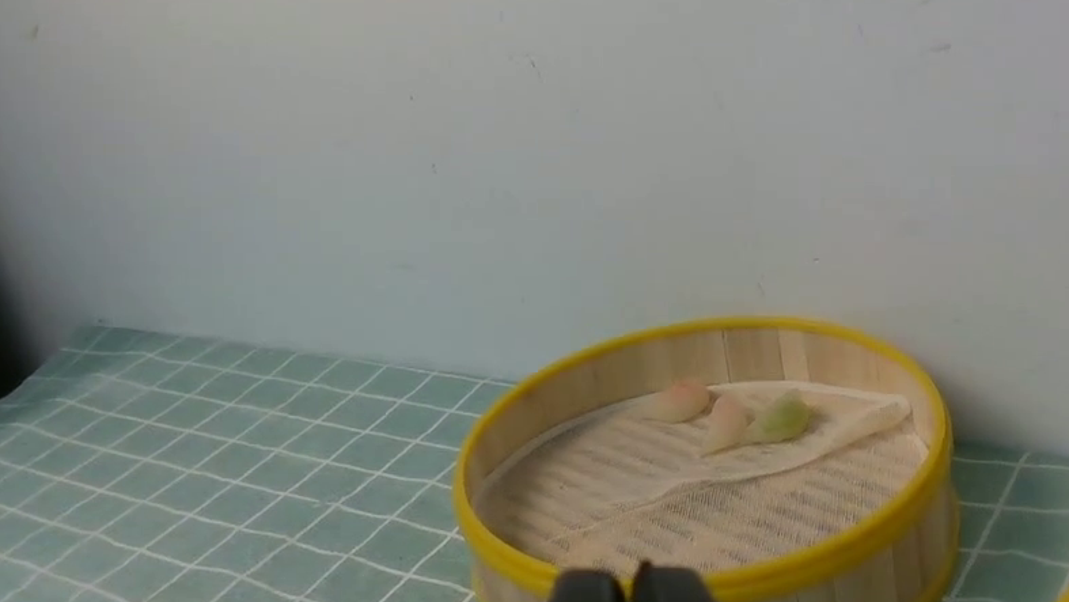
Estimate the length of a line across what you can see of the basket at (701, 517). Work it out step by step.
True size ≈ 26.2 cm
Opposite edges: (460, 460), (955, 529)
Size in the image = √((955 − 460)² + (529 − 460)²) = 500 px
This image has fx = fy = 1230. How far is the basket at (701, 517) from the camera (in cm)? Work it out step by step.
Depth = focal length × true size ÷ size in the image = 1230 × 26.2 ÷ 500 = 64.5 cm
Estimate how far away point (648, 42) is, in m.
0.701
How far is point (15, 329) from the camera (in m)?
1.247
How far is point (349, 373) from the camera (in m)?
0.965
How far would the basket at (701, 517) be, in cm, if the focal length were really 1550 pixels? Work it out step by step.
Depth = focal length × true size ÷ size in the image = 1550 × 26.2 ÷ 500 = 81.2 cm
